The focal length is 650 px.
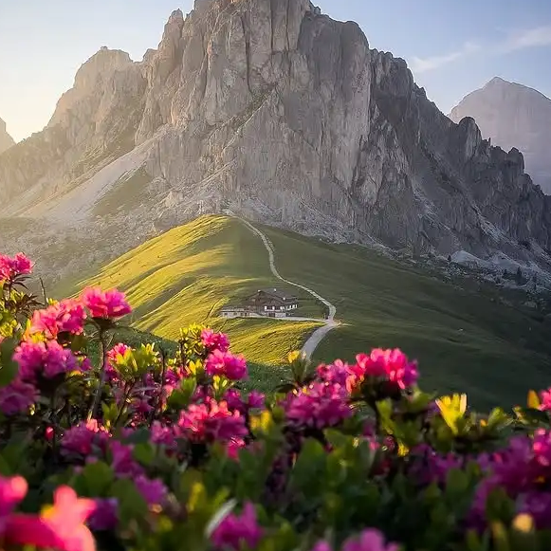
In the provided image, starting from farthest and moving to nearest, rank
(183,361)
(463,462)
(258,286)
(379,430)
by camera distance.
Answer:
(258,286) > (183,361) > (379,430) > (463,462)

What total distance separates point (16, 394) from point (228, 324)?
2027 inches

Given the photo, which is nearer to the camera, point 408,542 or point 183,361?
point 408,542

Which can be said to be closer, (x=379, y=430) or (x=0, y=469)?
(x=0, y=469)

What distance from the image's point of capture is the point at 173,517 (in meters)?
1.97

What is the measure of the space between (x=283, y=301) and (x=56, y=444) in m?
63.7

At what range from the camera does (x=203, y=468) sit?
10.9 ft

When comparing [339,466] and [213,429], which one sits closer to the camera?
[339,466]

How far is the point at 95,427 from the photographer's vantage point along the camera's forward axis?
154 inches

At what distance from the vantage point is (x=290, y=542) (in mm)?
1954

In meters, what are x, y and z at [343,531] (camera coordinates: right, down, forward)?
(0.28, 1.03, 2.53)

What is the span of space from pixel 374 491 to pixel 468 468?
575 millimetres

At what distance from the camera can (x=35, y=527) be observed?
134 centimetres

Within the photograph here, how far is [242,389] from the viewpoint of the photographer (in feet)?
62.9

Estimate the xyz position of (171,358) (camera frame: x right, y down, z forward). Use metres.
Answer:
(-1.19, 0.95, 7.33)

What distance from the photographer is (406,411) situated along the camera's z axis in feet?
11.6

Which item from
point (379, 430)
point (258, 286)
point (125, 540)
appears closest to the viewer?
point (125, 540)

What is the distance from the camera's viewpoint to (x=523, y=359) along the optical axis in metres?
62.6

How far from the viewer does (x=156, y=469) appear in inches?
118

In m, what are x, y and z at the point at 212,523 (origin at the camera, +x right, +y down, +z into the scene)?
(-0.18, 0.73, 1.84)

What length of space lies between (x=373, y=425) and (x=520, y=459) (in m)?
1.56

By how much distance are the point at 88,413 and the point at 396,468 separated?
7.55ft

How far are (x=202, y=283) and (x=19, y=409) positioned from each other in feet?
247
